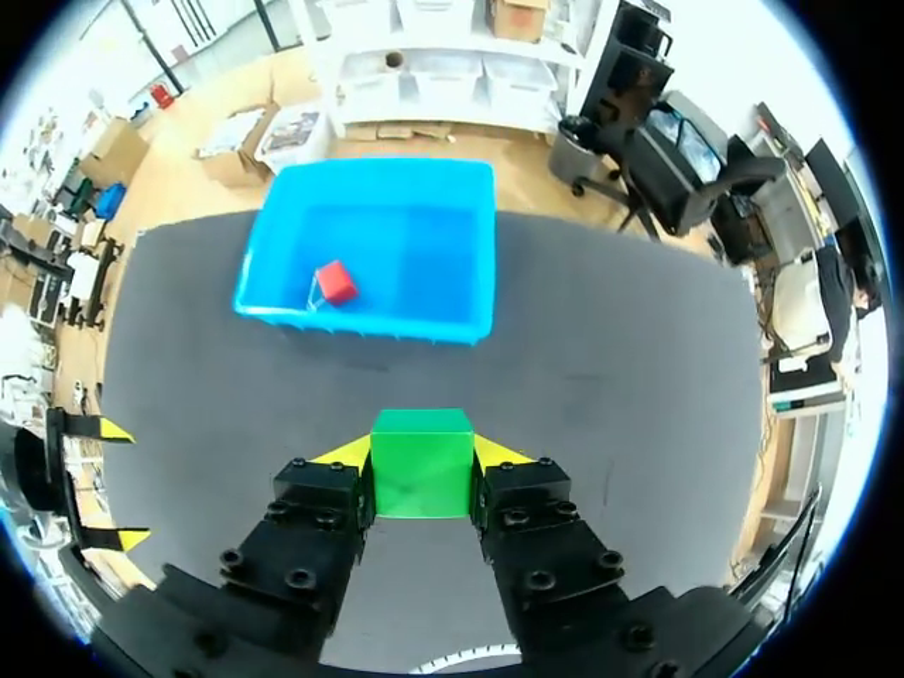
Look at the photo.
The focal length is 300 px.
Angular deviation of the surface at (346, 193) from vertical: 5°
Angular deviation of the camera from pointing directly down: 12°
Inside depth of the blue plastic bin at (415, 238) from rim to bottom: 3in
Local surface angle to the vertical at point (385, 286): 89°
